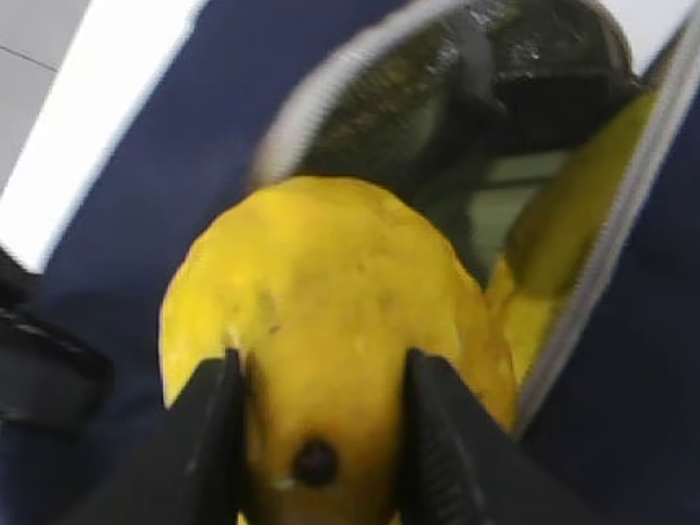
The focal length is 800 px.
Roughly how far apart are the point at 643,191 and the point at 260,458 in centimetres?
11.8

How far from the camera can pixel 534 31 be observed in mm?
186

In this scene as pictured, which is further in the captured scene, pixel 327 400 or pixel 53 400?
pixel 53 400

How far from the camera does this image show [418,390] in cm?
10.4

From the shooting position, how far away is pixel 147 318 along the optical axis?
0.722ft

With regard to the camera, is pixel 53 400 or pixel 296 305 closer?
pixel 296 305

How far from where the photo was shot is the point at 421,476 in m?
0.101

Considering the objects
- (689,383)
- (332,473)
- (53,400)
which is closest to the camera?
(332,473)

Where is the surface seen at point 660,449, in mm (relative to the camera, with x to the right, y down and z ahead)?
(69, 42, 184)

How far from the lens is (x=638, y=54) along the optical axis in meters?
0.372

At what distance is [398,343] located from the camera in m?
0.115

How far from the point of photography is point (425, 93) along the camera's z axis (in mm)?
187

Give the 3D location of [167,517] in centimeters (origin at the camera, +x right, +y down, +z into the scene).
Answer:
(-1.7, 2.4, 7.6)

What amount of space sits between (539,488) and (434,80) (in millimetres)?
121

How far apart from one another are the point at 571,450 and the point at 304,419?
10.5 cm

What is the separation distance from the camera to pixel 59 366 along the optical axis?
228 mm

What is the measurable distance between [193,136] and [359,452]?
115 millimetres

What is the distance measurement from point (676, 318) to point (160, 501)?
0.141 m

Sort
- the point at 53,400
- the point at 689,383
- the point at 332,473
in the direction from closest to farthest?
the point at 332,473
the point at 689,383
the point at 53,400

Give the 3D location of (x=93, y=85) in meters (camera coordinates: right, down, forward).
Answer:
(-0.214, -0.148, 0.661)

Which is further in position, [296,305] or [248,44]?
[248,44]

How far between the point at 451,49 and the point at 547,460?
0.320 feet

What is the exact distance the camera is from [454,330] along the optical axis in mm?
124
